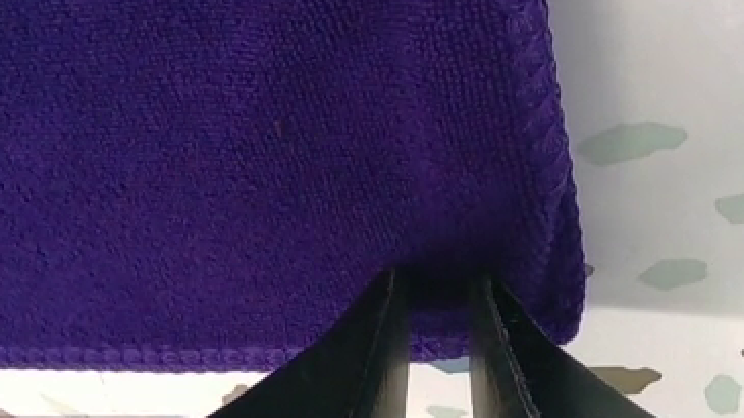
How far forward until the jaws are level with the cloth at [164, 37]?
2.6cm

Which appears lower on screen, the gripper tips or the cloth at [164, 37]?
The gripper tips

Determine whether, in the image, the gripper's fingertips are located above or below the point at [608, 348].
Above

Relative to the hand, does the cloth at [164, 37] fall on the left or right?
Left

